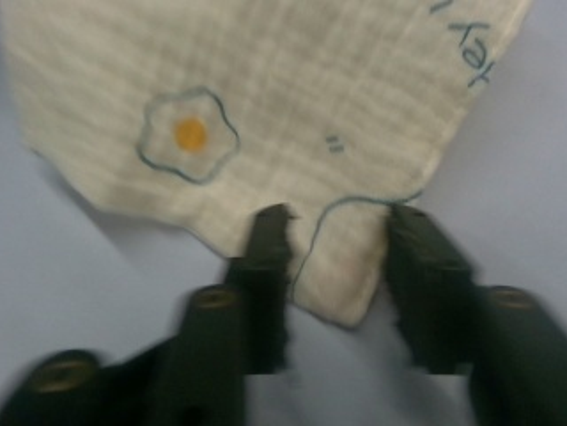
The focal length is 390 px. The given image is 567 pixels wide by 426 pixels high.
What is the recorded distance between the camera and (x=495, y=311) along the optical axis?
0.064m

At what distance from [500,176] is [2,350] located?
0.544 feet

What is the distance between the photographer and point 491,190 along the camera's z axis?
0.401 feet

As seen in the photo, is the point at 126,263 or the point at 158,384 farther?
the point at 126,263

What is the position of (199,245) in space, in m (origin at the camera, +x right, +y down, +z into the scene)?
(-0.023, 0.009, 0.109)

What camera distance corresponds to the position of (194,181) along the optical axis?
0.115 meters

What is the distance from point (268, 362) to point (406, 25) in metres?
0.094

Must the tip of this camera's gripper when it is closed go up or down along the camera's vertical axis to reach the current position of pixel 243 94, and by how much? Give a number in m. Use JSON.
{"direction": "up", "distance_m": 0.042}

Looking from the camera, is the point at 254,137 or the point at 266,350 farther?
the point at 254,137

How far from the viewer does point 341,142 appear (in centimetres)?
10.9

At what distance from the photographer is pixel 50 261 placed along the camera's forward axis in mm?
130

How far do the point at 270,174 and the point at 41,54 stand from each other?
0.072 meters

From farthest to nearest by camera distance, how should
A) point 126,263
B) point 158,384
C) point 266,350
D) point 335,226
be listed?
point 126,263, point 335,226, point 266,350, point 158,384

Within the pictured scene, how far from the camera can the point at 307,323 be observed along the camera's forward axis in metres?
0.096

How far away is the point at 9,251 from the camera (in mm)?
134

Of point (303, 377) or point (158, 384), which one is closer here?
point (158, 384)

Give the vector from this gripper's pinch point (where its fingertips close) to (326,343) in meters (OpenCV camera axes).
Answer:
(-0.002, 0.032, 0.001)

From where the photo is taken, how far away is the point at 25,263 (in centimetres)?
13.2

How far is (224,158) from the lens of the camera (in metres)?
0.118

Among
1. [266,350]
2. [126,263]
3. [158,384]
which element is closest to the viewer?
[158,384]

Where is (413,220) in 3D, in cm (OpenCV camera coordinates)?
(3.0, 0.2, 8.8)

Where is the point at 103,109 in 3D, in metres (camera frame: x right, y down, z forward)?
(-0.050, -0.029, 0.110)

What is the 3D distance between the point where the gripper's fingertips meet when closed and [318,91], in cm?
4.3

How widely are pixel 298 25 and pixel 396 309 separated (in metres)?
0.081

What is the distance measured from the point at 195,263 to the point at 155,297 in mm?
19

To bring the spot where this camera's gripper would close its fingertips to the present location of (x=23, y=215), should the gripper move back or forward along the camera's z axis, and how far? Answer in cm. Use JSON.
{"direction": "forward", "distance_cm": 2.7}

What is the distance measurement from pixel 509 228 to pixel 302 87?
0.078 metres
